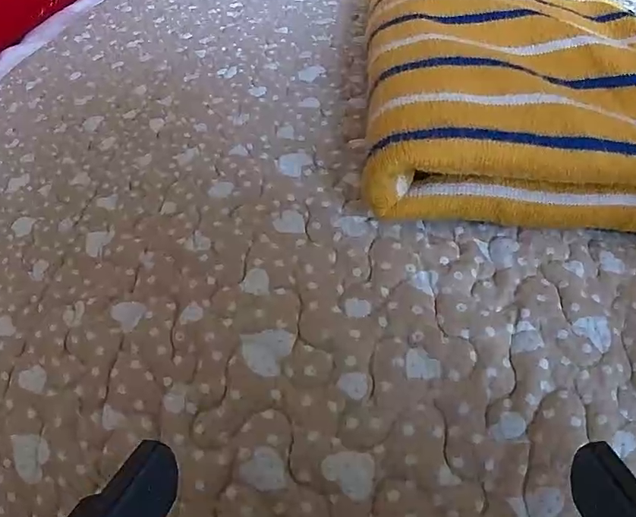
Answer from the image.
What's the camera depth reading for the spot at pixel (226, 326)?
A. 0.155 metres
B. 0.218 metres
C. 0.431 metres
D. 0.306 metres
A
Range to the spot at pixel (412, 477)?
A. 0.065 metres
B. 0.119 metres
B
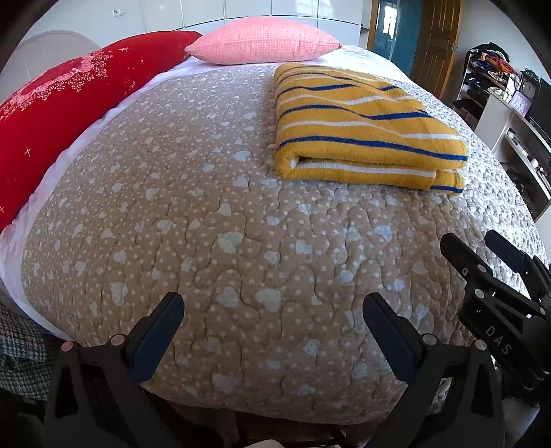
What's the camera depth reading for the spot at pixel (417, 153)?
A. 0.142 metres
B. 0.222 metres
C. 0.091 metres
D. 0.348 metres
A
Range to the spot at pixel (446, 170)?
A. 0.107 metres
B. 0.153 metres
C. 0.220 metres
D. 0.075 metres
B
